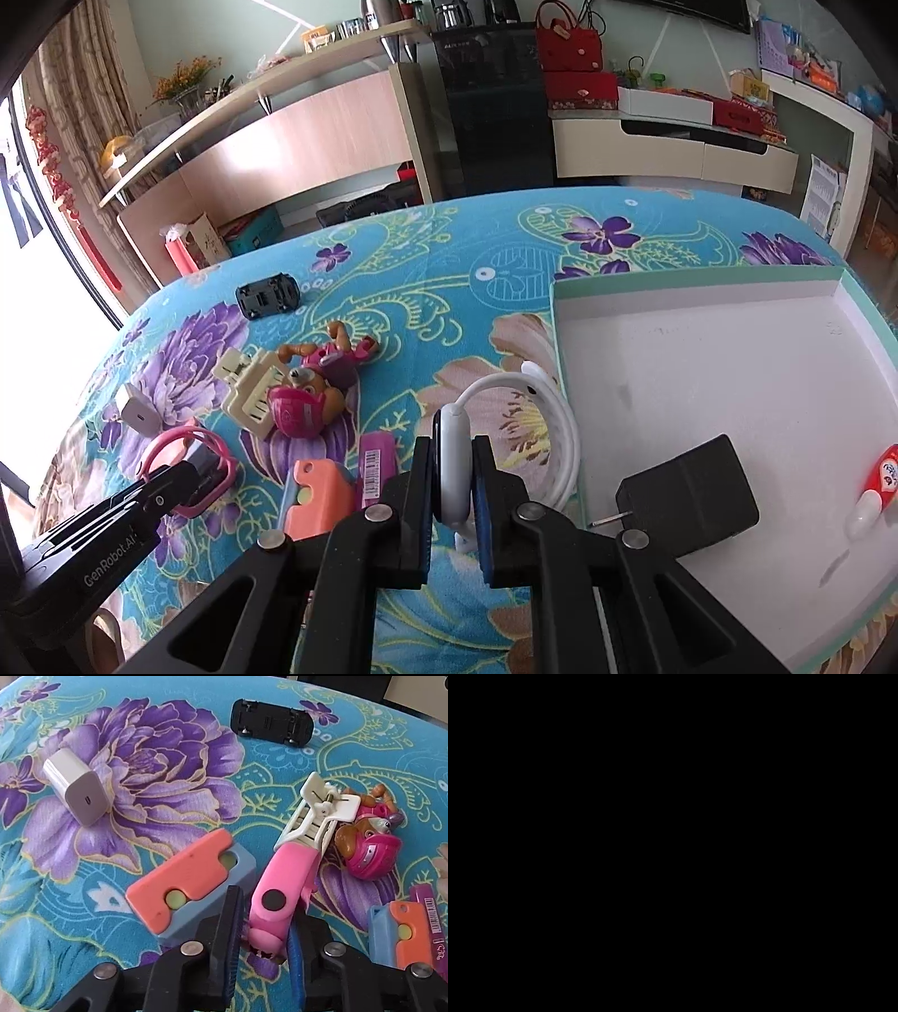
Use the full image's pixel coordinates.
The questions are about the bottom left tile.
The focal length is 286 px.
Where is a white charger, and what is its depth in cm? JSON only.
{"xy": [76, 786], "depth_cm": 15.0}
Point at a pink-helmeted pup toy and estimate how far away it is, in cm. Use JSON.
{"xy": [371, 849], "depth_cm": 16.1}
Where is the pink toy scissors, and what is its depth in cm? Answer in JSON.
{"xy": [278, 891], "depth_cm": 10.1}
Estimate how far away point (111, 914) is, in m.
0.138
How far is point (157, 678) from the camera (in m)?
0.306
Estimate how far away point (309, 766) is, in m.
0.239
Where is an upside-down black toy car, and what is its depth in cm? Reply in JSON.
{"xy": [271, 721], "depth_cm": 24.4}
